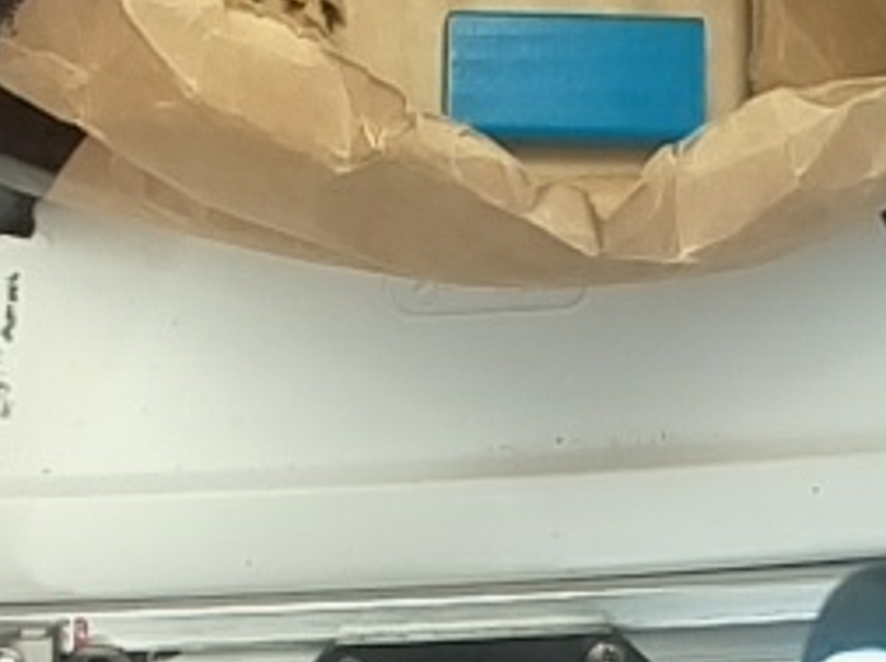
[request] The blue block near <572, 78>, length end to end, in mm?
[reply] 63 millimetres
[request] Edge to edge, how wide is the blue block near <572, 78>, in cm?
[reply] 3.2 centimetres
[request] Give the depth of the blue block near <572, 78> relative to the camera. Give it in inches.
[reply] 10.9 inches
